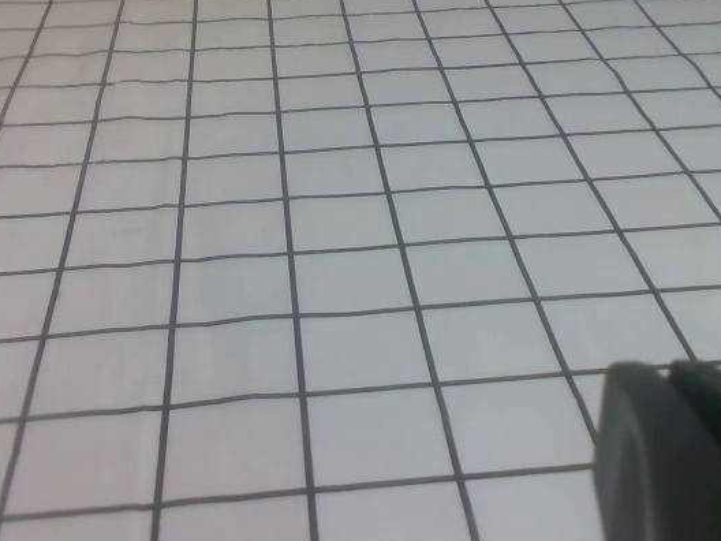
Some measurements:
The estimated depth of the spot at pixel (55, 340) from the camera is 30.9 cm.
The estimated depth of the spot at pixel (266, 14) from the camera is 53.2 cm.
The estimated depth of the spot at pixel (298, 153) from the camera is 40.7 cm.
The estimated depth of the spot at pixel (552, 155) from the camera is 40.6 cm.
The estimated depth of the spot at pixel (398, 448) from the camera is 27.1 cm.
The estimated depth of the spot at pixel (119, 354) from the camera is 30.3 cm.
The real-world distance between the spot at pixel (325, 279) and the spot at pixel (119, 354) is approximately 8.6 cm.
